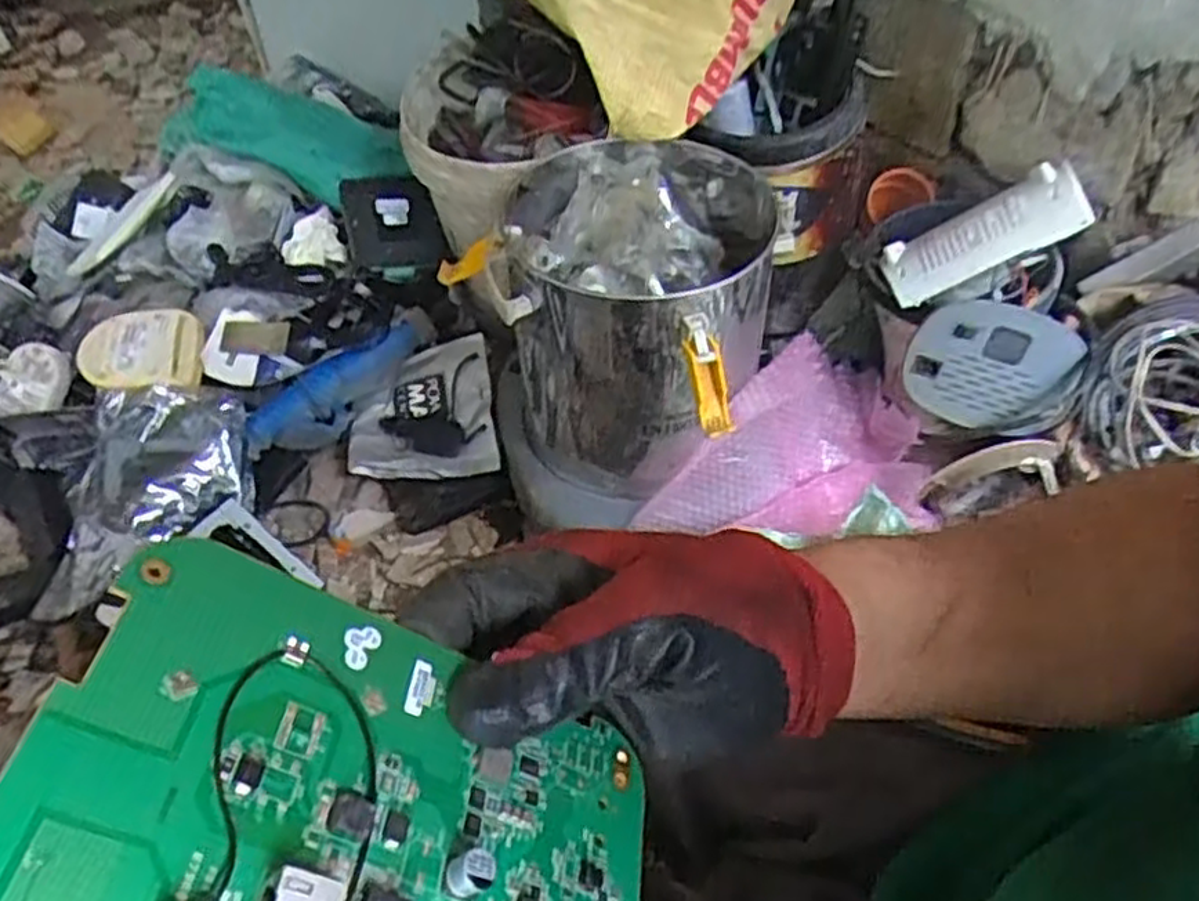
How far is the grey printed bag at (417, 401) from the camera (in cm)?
116.4
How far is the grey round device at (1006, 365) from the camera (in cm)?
103.7
